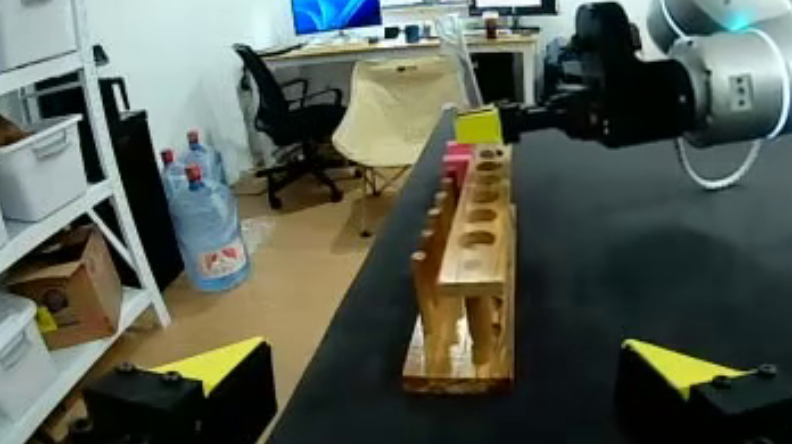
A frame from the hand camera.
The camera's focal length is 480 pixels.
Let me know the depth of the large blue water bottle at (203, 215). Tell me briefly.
Somewhere near 63.2 inches.

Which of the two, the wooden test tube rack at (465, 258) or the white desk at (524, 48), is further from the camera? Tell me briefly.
The white desk lies farther out.

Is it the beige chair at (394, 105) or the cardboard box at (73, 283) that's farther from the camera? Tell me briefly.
It would be the beige chair.

